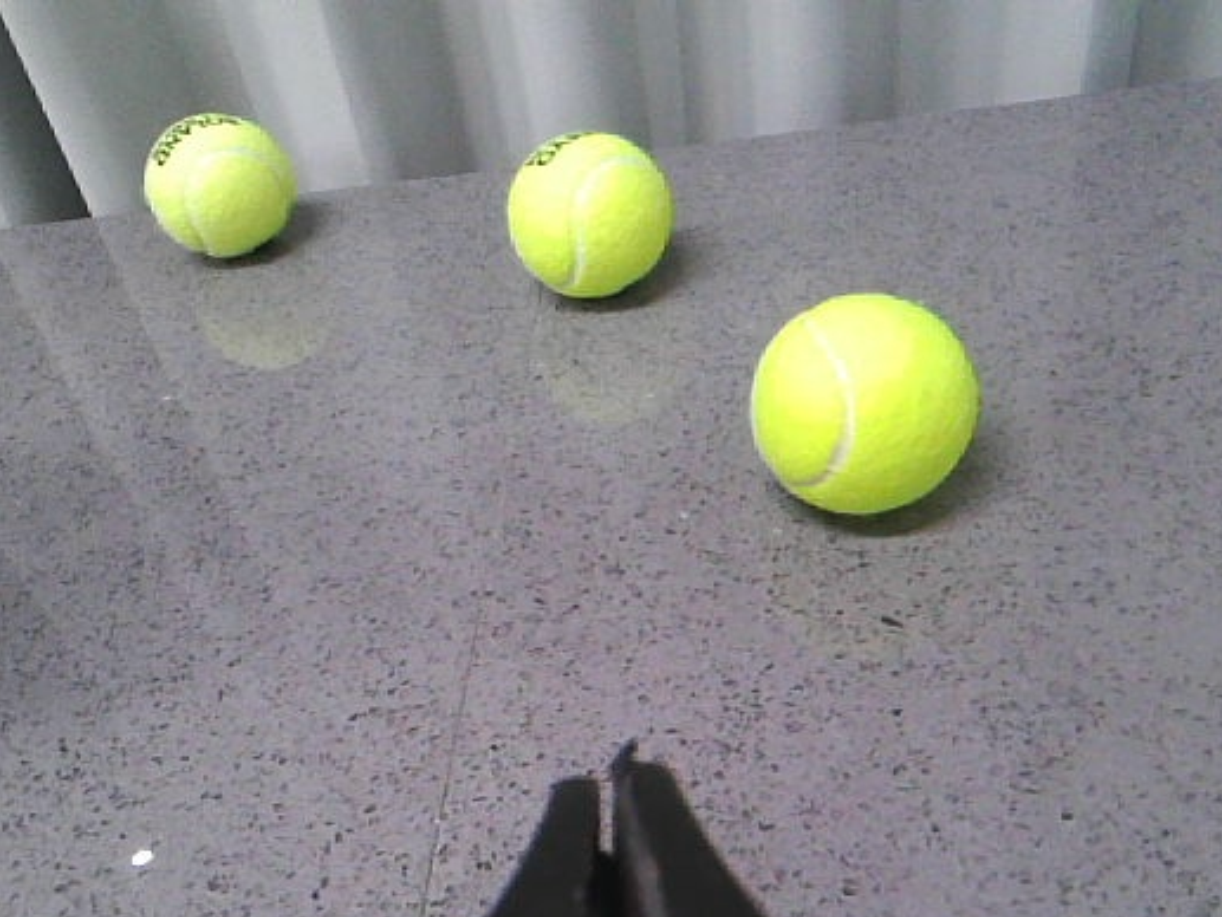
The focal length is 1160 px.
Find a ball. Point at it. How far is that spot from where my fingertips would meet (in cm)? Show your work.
Where the fingertips would meet: pixel (622, 859), depth ~ 11.7 cm
Ball: pixel (866, 384), depth ~ 33.1 cm
Forward = object depth - fingertip depth = 33.1 - 11.7 = 21.4 cm
Right of the fingertips ~ 7.5 cm
Down from the fingertips ~ -7.6 cm
Straight-line distance = sqrt(forward**2 + right**2 + down**2) = sqrt(21.4**2 + 7.5**2 + (-7.6)**2) = 23.9 cm
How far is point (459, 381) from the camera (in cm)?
46.5
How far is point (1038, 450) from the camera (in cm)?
38.1
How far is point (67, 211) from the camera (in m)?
0.673
